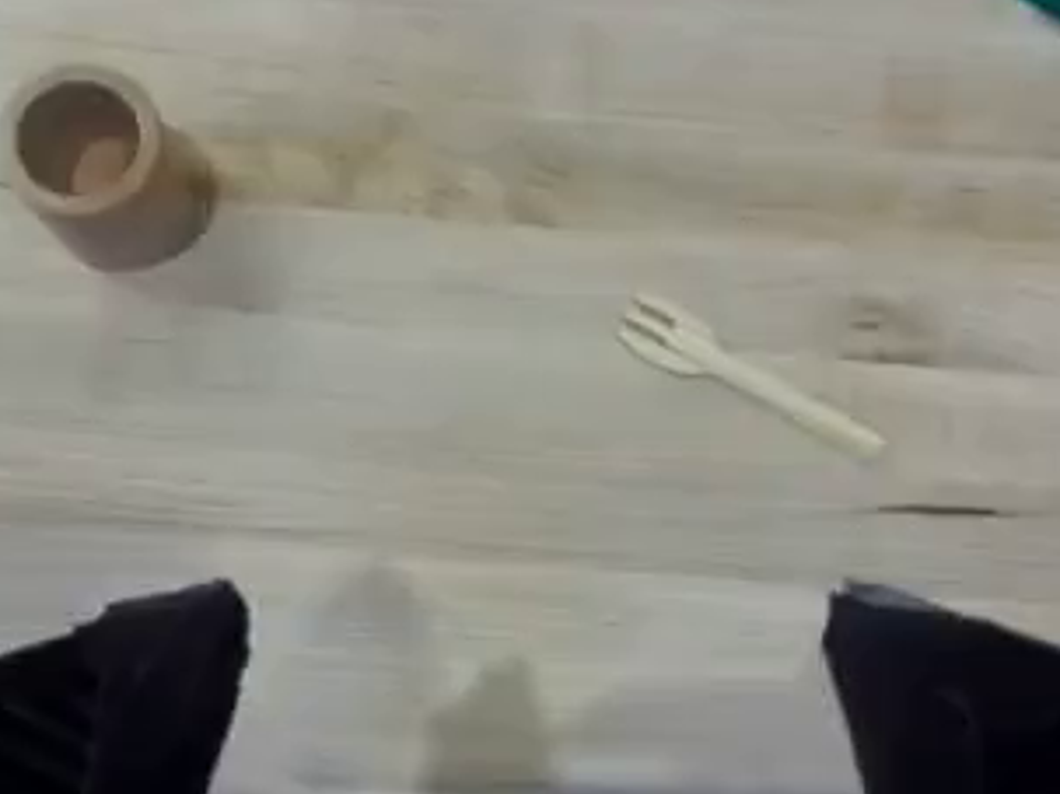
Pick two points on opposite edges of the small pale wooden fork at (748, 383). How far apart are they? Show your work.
True size ≈ 11.1 cm
Opposite edges: (624, 312), (870, 453)
Size in the image = √((870 - 624)² + (453 - 312)²) = 284 px
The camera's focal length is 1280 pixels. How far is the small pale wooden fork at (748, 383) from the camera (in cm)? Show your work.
Distance from the camera = focal length · true size / size in the image = 1280 · 11.1 / 284 = 50.0 cm
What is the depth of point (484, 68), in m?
0.52
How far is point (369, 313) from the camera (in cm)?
50.5
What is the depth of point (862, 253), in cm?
51.5
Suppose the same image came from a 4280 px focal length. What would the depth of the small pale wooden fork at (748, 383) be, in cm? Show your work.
Distance from the camera = focal length · true size / size in the image = 4280 · 11.1 / 284 = 167.3 cm
